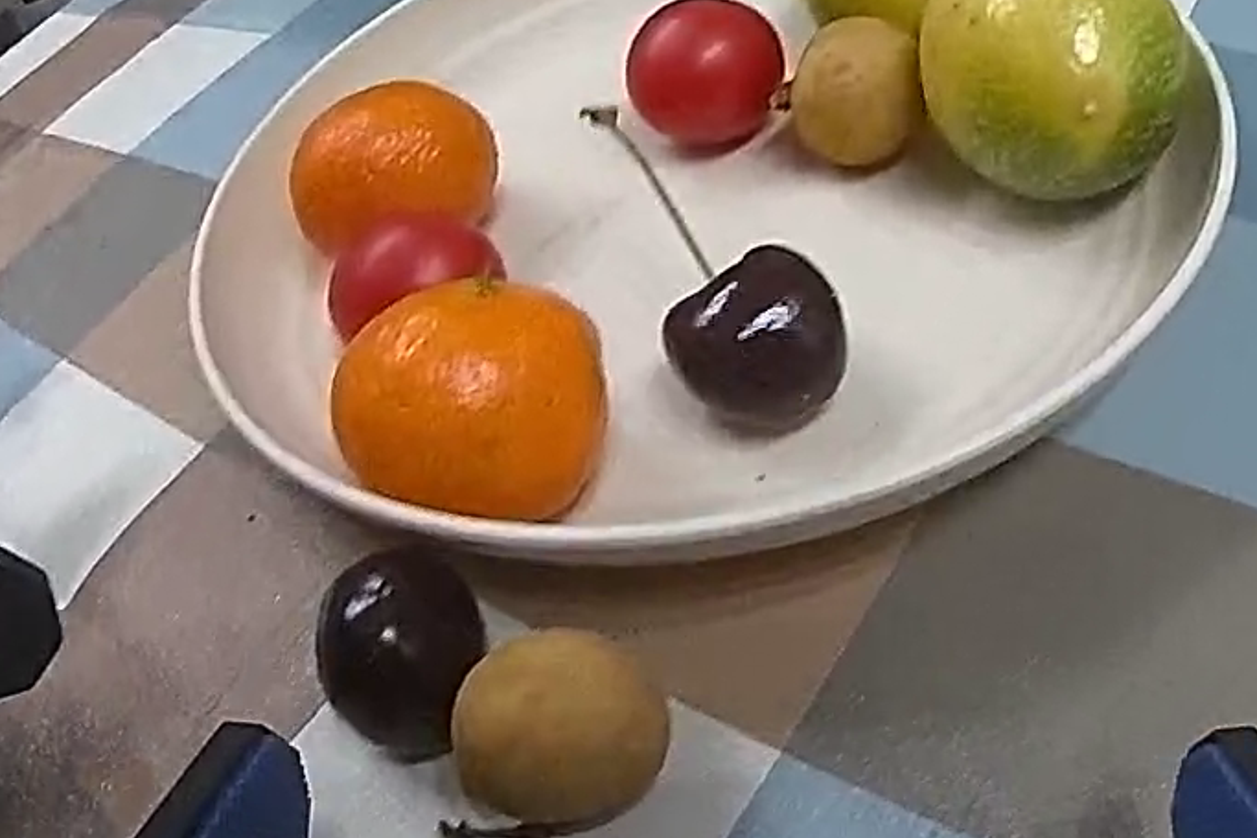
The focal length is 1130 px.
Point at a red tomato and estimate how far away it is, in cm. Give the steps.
Position in the image: (700, 72)
Edge pixels: (635, 35), (771, 103)
Size in the image = √((771 − 635)² + (103 − 35)²) = 152 px
Actual size ≈ 3.4 cm
Distance = focal length × actual size ÷ size in the image = 1130 × 3.4 ÷ 152 = 25.3 cm
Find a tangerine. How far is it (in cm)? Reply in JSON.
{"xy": [464, 396], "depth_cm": 16.4}
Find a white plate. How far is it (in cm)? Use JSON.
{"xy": [996, 314], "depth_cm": 20.7}
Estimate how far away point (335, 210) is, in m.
0.219
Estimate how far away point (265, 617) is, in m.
0.189
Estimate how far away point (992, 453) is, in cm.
15.6
